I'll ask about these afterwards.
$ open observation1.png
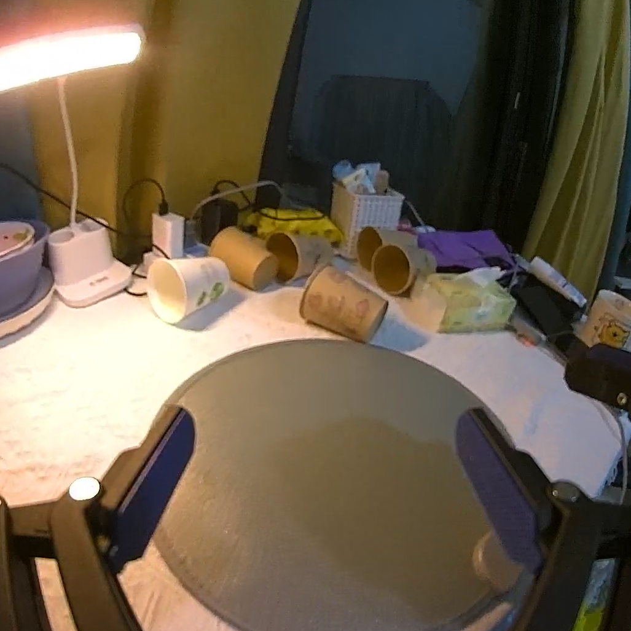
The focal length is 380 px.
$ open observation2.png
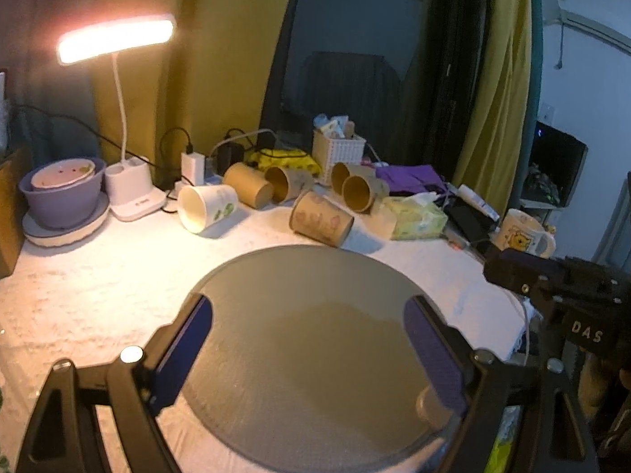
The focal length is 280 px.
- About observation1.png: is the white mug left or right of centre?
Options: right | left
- right
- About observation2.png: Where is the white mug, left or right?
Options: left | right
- right
